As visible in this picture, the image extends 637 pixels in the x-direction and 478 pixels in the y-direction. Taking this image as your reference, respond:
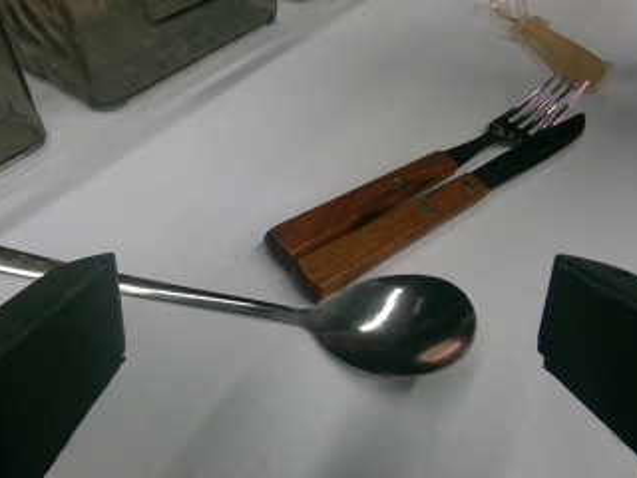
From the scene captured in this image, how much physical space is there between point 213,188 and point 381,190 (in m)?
0.070

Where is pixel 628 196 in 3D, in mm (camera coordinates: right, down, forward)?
(149, -21, 217)

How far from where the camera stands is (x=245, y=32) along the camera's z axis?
0.888 ft

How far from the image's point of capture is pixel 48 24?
0.182 metres

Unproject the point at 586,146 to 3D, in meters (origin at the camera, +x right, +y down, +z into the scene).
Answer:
(0.144, -0.050, 0.241)

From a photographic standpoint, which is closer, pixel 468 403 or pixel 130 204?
pixel 468 403

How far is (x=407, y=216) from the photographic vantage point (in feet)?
0.563

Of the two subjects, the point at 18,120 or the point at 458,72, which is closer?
the point at 18,120

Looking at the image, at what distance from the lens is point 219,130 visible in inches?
8.17

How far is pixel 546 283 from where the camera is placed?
0.571 ft

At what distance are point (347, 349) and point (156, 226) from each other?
8.7 centimetres

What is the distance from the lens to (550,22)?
1.136 feet

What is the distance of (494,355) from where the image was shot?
0.150m

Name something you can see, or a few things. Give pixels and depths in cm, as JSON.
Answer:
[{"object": "steel spoon", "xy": [387, 325], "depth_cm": 13.6}, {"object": "wood-handled fork", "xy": [426, 174], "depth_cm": 19.2}]

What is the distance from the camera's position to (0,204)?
16.0 cm

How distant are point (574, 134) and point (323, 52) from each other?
0.150m

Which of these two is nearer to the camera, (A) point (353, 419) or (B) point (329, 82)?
(A) point (353, 419)

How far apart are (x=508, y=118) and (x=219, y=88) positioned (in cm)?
15.8
